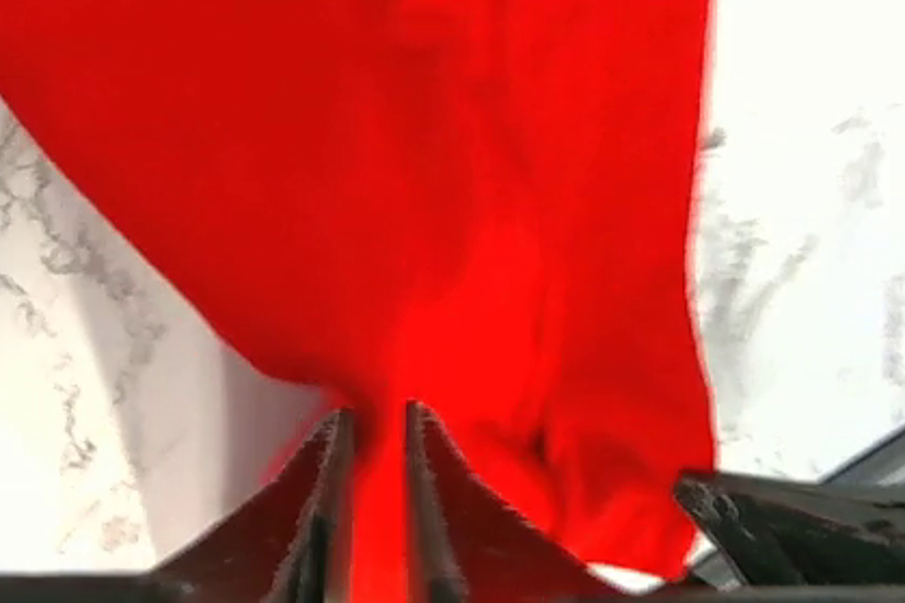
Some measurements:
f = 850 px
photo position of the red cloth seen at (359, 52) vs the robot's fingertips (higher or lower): higher
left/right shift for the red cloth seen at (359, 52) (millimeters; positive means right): -4
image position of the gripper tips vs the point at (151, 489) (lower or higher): higher
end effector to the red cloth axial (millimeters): 108
